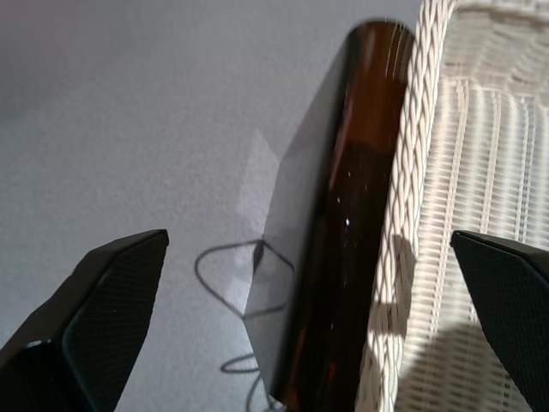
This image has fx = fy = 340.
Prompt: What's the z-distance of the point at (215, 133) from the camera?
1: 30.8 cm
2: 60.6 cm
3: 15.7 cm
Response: 2: 60.6 cm

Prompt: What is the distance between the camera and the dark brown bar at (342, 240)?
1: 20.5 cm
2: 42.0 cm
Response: 1: 20.5 cm

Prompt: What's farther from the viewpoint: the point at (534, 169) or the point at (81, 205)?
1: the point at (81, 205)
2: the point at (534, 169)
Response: 1: the point at (81, 205)

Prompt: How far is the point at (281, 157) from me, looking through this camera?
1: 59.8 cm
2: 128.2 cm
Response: 1: 59.8 cm

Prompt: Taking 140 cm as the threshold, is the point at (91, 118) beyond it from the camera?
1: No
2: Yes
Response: 1: No

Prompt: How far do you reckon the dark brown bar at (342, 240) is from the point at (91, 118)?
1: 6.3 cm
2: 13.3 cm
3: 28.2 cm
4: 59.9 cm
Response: 4: 59.9 cm

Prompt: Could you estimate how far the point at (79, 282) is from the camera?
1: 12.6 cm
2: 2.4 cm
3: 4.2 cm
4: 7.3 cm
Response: 4: 7.3 cm

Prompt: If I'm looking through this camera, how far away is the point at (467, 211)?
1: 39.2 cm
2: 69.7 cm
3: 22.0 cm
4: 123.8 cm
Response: 3: 22.0 cm

